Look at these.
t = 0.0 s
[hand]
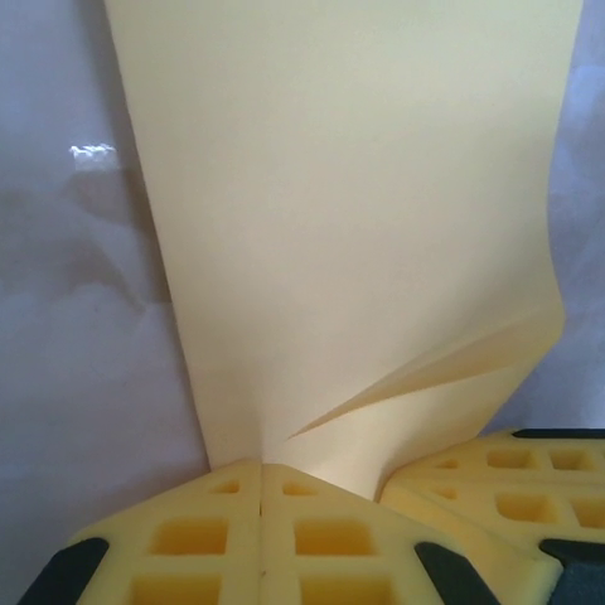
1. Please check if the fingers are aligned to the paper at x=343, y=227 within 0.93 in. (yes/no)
no
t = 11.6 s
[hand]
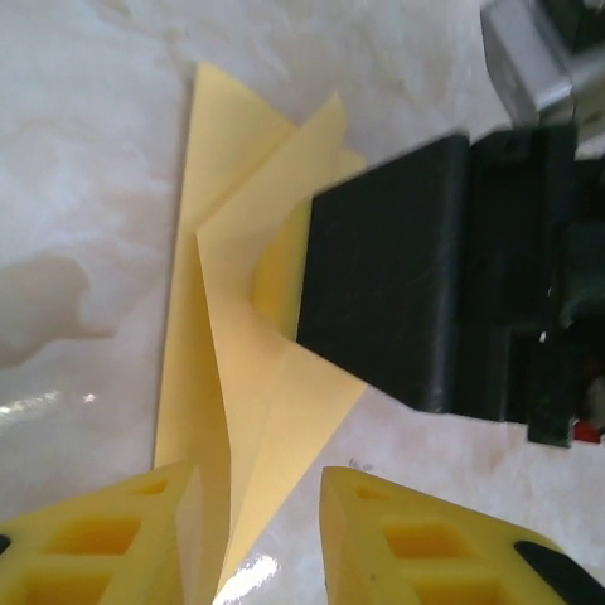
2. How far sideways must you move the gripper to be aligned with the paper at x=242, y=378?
left by 0.3 in
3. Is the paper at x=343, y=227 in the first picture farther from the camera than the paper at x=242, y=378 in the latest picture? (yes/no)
no
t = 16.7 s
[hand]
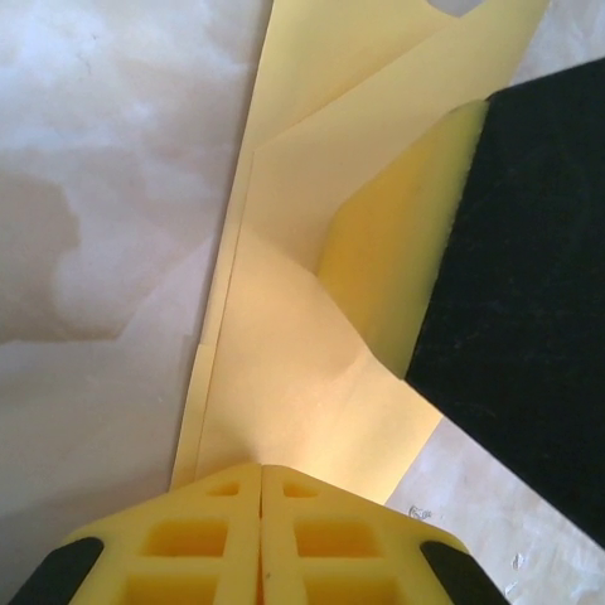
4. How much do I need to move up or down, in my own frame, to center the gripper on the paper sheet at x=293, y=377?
up by 0.5 in
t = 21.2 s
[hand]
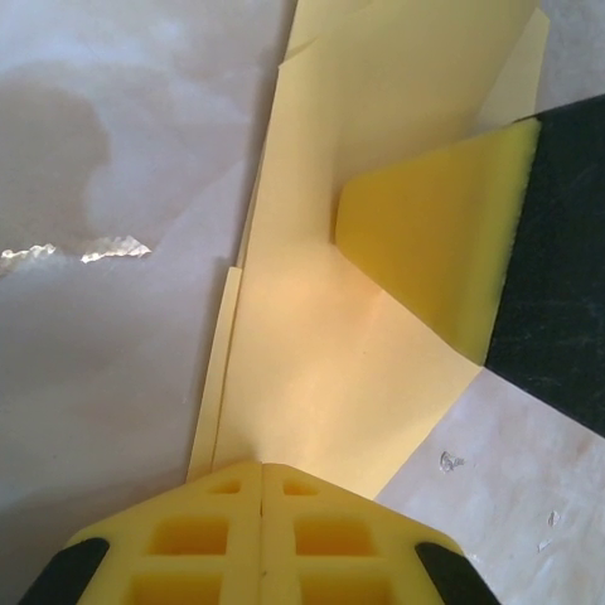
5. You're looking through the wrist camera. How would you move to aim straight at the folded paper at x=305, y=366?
right by 0.3 in; up by 0.7 in
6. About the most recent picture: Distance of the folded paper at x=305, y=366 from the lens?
4.0 in
